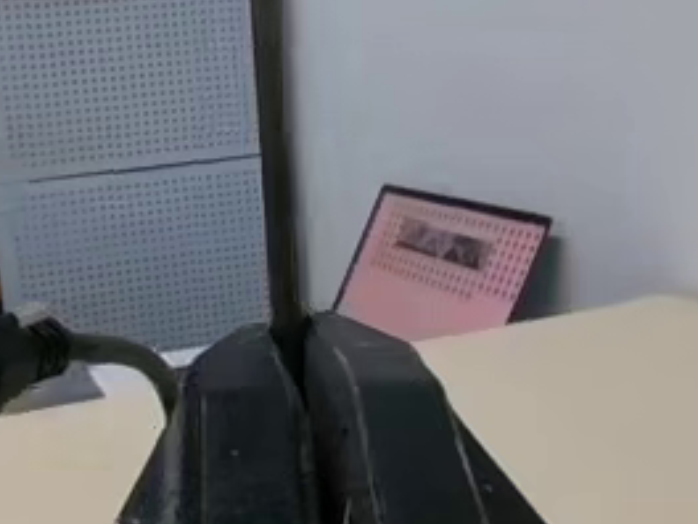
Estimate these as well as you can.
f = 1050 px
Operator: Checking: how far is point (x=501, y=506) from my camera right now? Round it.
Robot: I'd say 7 cm.
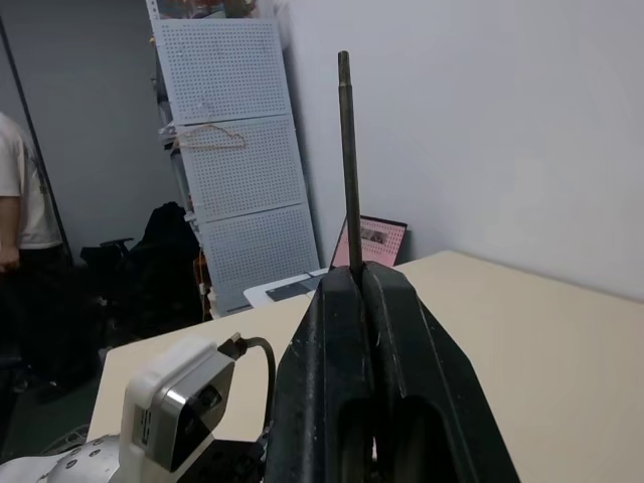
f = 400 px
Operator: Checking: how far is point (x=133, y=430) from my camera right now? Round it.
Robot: I'd say 18 cm.
